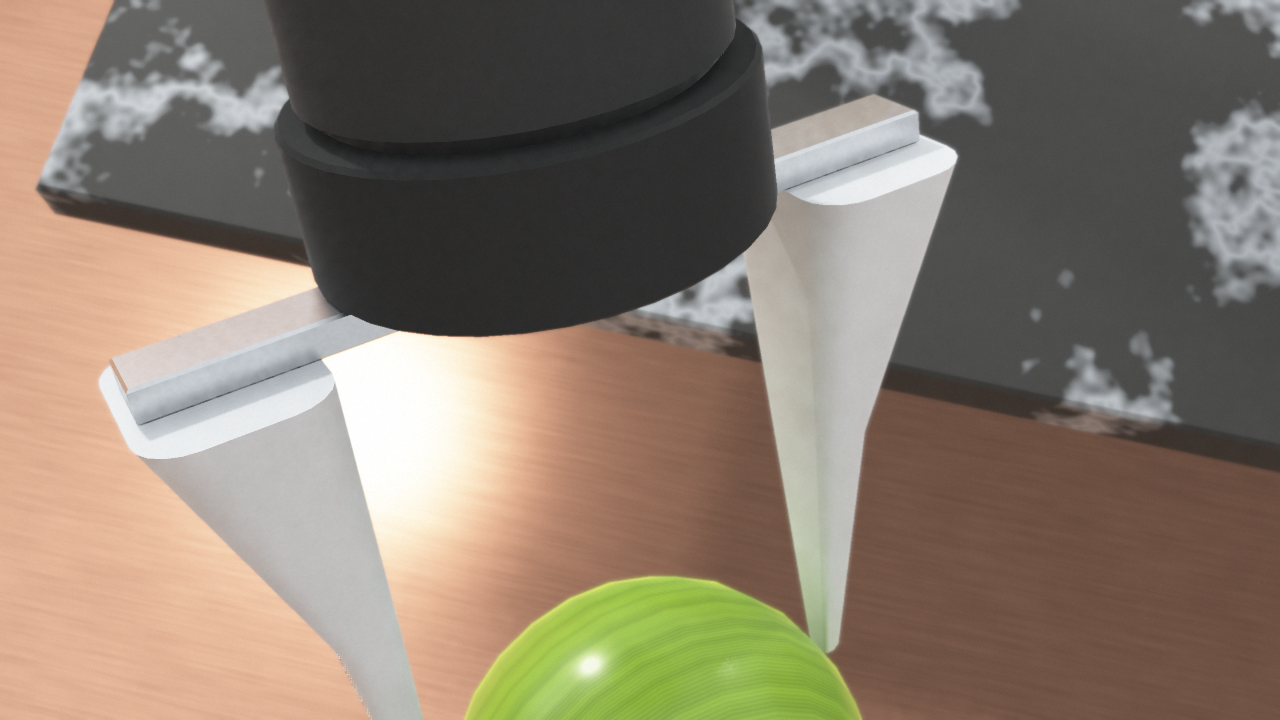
Checking: how far is point (569, 266) from my camera right now? (in mm)
Roughly 201 mm.

Which is at a greater distance from the camera, point (410, 260) or point (754, 366)?
The more distant is point (754, 366).

Verify: point (106, 619) has smaller depth from the camera than point (826, 460).
no

How far from point (410, 260) is point (181, 620)? (in mm)
Approximately 1087 mm.

Tell me how far into the scene point (181, 620) sits, measured from the camera. (in mm)
Close to 1213 mm.

In this picture, how far from the camera is point (382, 173)? (in mm)
Close to 198 mm.

Between point (826, 460) and point (569, 266), what's the distance? (in mm)
I'd say 89 mm.

